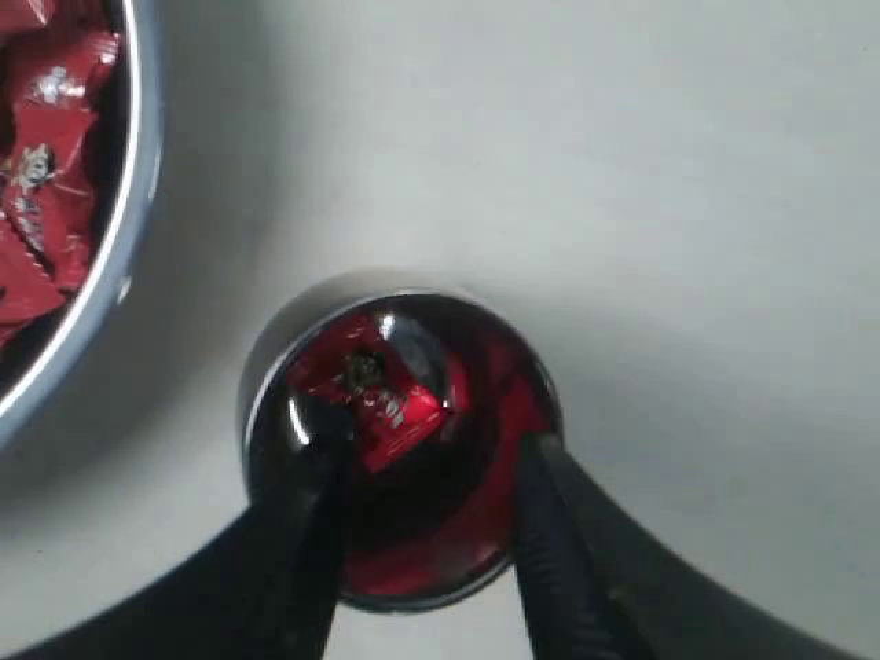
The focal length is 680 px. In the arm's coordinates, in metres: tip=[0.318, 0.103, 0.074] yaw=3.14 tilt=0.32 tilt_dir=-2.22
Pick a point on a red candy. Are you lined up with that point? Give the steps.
Red candy: pixel (47, 195)
Where the gripper would land: (382, 390)
Error right in the image ≈ -0.079 m
Error up in the image ≈ 0.051 m
Image right, in the arm's axes = (cos(yaw), sin(yaw)) = (cos(3.14), sin(3.14)) = (-1.000, 0.002)
Image up, in the arm's axes = (-sin(yaw), cos(yaw)) = (-0.002, -1.000)
Move = error right × image right + error up × image up = -0.079 × (-1.000, 0.002) + 0.051 × (-0.002, -1.000) = (0.079, -0.051) m
Goal = tip + move = (0.318, 0.103) + (0.079, -0.051) = (0.397, 0.052) m
Distance to move = √(0.079² + (-0.051)²) = 0.094 m
Lined up (within 0.02 m)? 0.094 ≥ 0.02, so no
